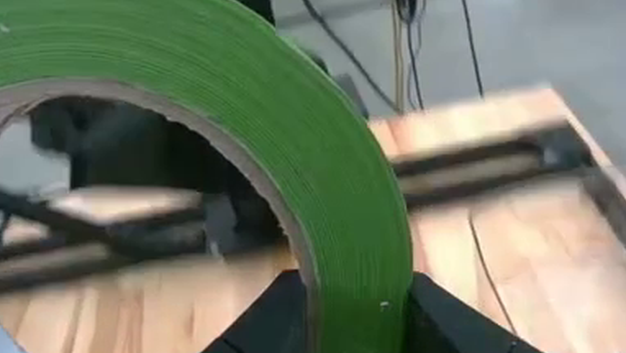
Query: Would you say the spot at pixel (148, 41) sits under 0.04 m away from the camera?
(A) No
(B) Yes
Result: (A) No
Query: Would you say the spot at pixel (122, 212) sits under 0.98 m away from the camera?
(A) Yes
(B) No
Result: (A) Yes
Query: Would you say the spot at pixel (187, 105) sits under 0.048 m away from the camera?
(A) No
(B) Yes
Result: (A) No
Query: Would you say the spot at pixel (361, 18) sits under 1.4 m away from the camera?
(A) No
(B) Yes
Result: (A) No
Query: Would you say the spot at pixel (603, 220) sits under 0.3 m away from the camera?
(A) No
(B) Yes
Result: (A) No
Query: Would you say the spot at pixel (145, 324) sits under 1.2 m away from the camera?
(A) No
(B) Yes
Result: (B) Yes
